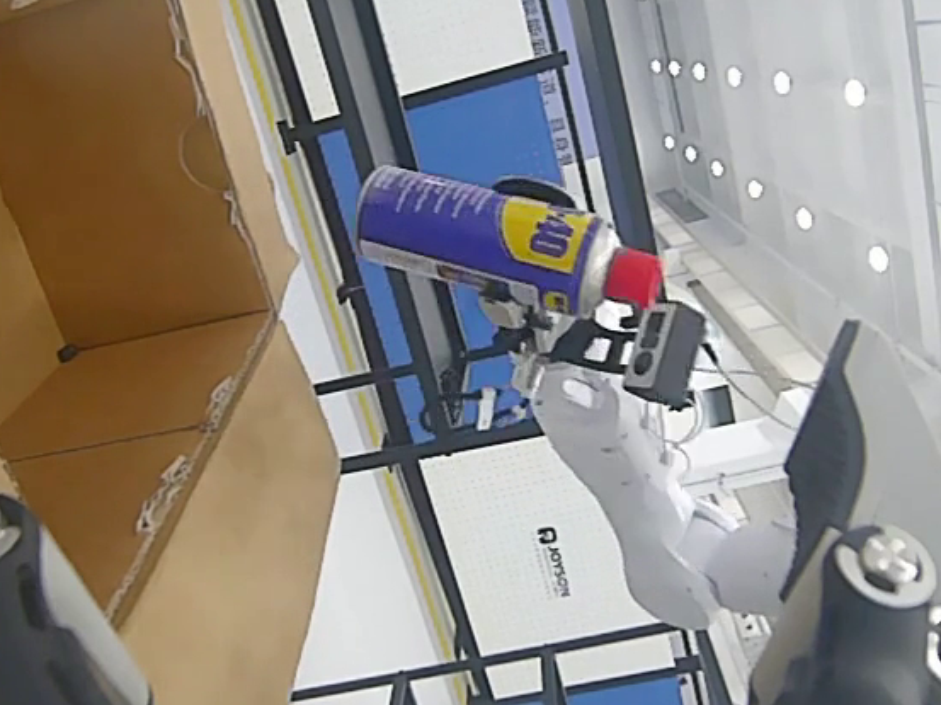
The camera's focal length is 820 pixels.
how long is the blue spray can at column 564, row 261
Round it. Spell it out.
Nineteen centimetres.
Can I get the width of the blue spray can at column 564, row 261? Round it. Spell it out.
Six centimetres.
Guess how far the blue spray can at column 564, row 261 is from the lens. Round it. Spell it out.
Forty-nine centimetres.
